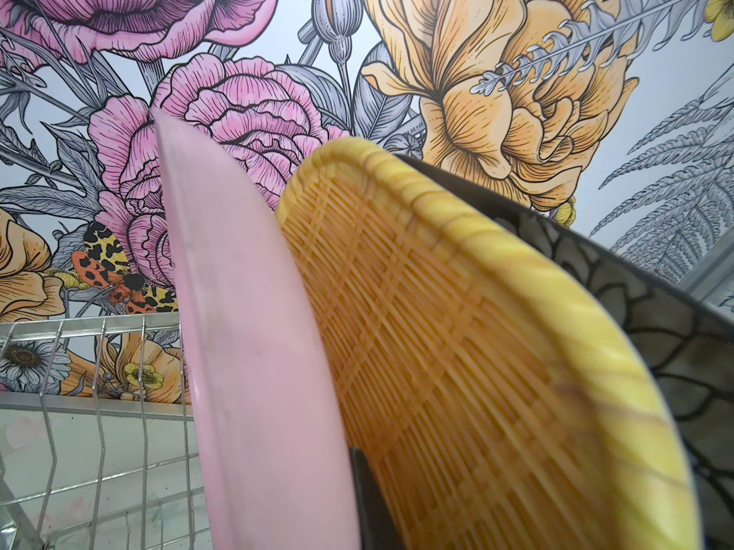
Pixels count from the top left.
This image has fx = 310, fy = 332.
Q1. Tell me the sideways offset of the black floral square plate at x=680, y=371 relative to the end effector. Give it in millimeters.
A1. right: 100 millimeters

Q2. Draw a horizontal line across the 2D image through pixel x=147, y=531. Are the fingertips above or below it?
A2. above

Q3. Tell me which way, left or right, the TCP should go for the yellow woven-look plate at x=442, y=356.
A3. right

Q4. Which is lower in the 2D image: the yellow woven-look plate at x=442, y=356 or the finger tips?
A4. the finger tips

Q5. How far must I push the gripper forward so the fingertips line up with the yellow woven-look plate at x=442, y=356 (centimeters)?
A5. 1.3 centimeters

